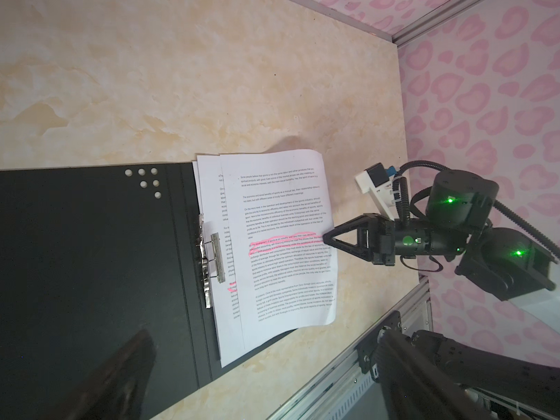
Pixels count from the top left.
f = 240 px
**Question:** What's nearer the camera in this picture, the top sheet at pixel (286, 236) or the surface at (223, 371)?
**Answer:** the surface at (223, 371)

**Question:** How far away from the viewer does the surface at (250, 115) sit (cm)?
**Answer:** 40.0 cm

**Question:** Distance from camera to the surface at (427, 135) minus distance to the surface at (371, 299): what is it (cm)?
**Answer:** 14.6 cm

**Question:** depth from camera for the surface at (16, 157)
Measure in cm.
**Answer:** 22.3 cm

**Question:** What's the camera's distance to the surface at (238, 295) (cm)?
**Answer:** 37.6 cm

